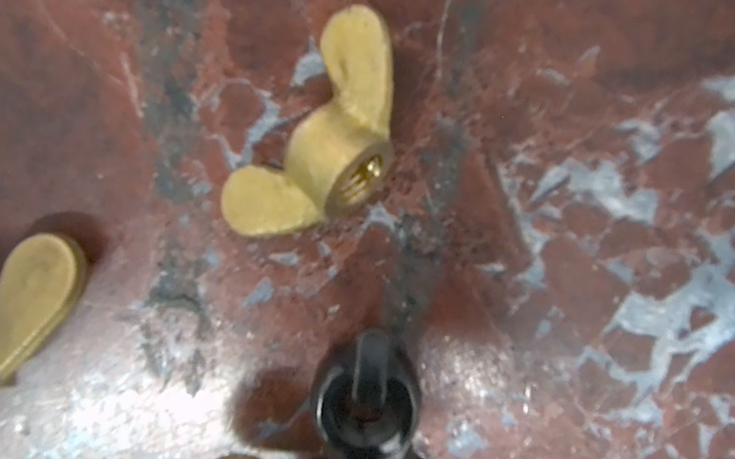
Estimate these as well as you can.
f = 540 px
- How far into the scene is the black fastener at pixel <367, 400>, counting from the camera? Roughly is fine.
- 10 cm.
- How far apart, point to point, are the brass wing nuts at pixel <321, 141> and the spot at pixel <82, 451>? Roughly is fine.
- 8 cm.
- I wonder if the brass wing nuts at pixel <321, 141> is further away from the camera than the spot at pixel <619, 454>. Answer yes or no.
- No.
- Depth reading at the spot at pixel <357, 124>? Roughly is fine.
- 8 cm.
- How far into the scene is the spot at pixel <635, 264>, counting from the camera? Roughly is fine.
- 10 cm.
- depth of the spot at pixel <398, 289>
Roughly is fine.
- 10 cm.
- Give me the range from the camera to the spot at pixel <553, 236>. Roughly is fine.
- 10 cm.
